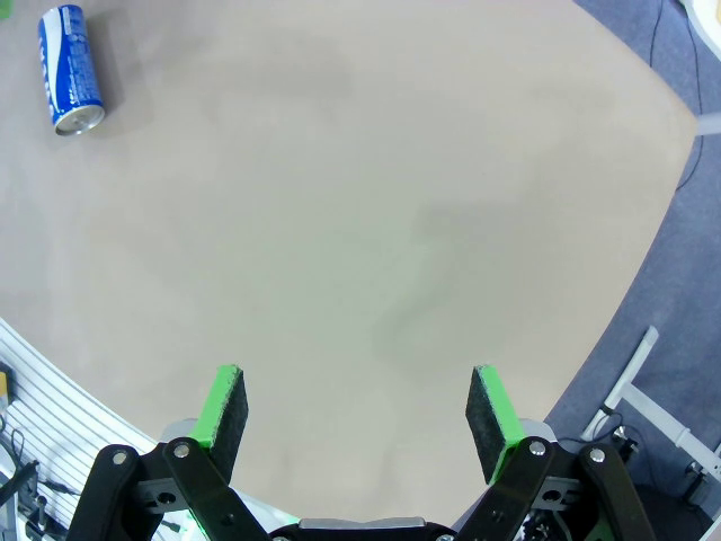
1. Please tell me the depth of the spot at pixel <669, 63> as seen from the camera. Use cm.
Around 112.4 cm.
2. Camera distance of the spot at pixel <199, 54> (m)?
Around 0.314 m.
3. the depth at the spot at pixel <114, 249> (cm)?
The camera is 34.4 cm from the spot at pixel <114, 249>.
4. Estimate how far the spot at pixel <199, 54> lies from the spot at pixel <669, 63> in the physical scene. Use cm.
Looks like 174.9 cm.
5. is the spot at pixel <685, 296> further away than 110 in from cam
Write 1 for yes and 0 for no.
0
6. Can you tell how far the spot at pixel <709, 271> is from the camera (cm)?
That's 126.3 cm.
